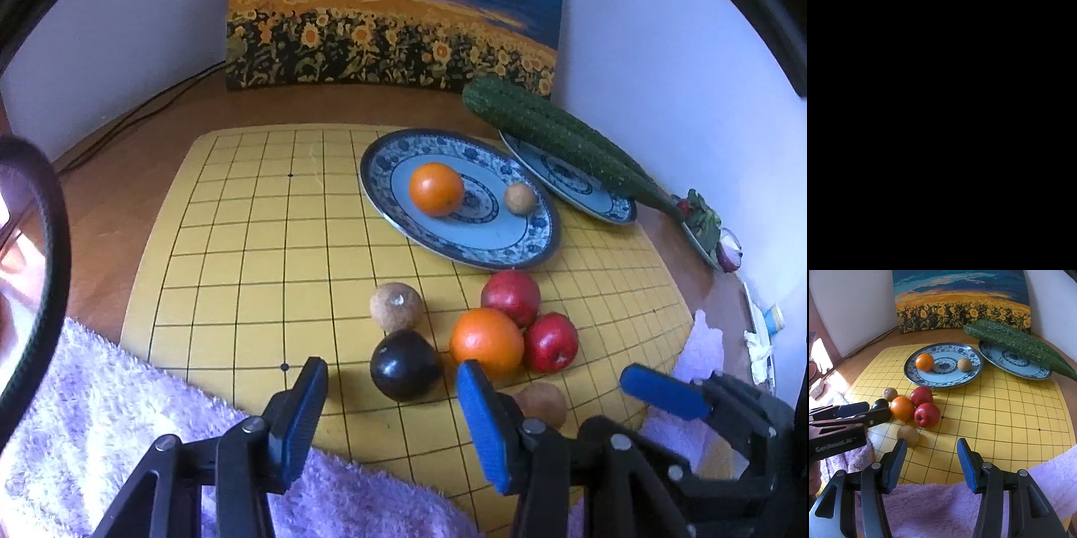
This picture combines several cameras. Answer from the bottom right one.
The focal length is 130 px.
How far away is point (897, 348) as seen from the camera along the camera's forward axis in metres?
0.325

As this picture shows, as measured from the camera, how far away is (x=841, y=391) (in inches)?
9.53

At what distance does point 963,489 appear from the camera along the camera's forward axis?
9.9cm

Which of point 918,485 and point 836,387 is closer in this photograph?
point 918,485

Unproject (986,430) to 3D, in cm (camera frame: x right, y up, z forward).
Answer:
(5.5, -3.3, 15.1)

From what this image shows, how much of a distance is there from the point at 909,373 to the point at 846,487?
20.4 centimetres

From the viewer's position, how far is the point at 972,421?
161 millimetres

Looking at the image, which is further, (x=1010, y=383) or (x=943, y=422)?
(x=1010, y=383)

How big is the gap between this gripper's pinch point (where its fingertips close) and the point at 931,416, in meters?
0.032

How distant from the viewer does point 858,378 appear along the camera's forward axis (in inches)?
10.33

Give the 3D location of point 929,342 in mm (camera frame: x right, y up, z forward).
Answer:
(-34, 170, 323)

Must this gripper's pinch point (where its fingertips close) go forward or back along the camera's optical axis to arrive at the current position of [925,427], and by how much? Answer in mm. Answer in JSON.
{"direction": "forward", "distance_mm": 24}

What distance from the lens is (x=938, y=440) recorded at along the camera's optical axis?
14.9 centimetres

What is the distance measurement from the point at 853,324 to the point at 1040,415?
0.661m

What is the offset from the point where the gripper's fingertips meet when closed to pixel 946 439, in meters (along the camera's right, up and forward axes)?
(0.013, -0.002, 0.022)

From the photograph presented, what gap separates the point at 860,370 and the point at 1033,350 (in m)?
0.413

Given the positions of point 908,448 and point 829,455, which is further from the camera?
point 908,448

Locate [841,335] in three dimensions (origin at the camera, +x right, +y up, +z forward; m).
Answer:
(-0.424, 0.303, 0.351)

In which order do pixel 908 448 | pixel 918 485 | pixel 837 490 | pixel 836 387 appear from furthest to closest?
pixel 836 387 → pixel 908 448 → pixel 918 485 → pixel 837 490

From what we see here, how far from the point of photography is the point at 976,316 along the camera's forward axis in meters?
0.342

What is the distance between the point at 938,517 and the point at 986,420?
5.04 inches

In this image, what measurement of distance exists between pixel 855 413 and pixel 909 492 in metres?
0.139

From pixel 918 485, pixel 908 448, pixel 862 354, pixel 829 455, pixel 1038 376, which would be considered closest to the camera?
pixel 829 455

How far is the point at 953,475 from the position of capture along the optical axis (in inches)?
4.81

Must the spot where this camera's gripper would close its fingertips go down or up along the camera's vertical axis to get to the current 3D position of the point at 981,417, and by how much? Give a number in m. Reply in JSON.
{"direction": "up", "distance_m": 0.024}

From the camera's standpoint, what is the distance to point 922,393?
6.34 inches

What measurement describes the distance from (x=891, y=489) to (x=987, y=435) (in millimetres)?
123
